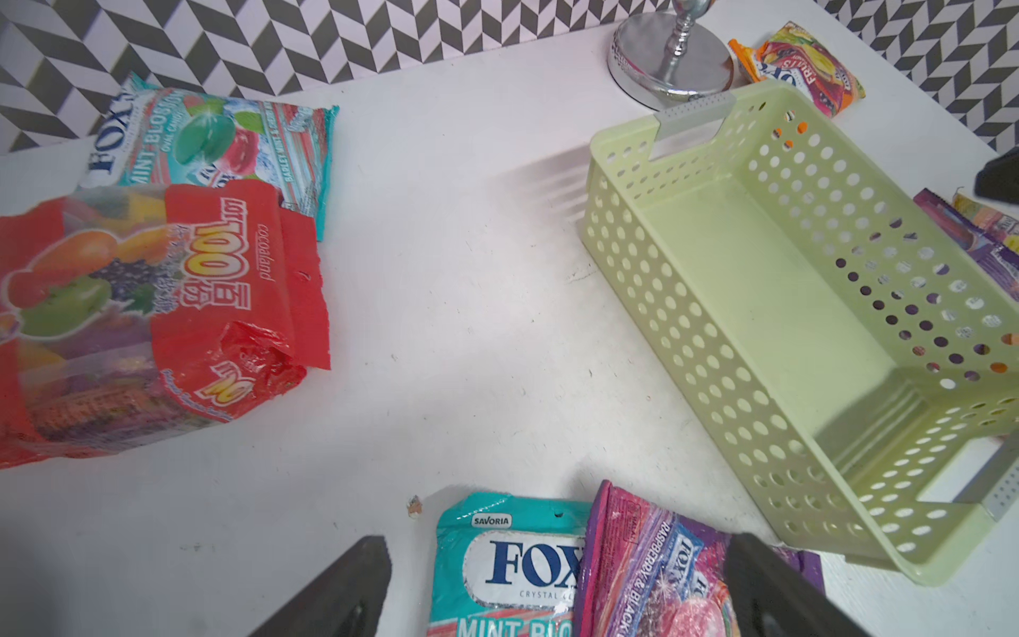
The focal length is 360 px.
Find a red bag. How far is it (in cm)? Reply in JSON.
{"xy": [164, 317], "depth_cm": 19.0}
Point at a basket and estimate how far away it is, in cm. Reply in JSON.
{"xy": [829, 330], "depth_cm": 31.0}
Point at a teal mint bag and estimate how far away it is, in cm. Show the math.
Pixel: (511, 542)
Endpoints: (436, 562), (577, 576)
Size in pixels = √((577 - 436)² + (576 - 562)²) = 142 px
Physical size ≈ 8.2 cm
Distance = focal length · physical size / size in pixels = 360 · 8.2 / 142 = 20.8 cm
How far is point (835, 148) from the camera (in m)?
0.291
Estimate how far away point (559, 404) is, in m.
0.259
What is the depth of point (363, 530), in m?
0.216
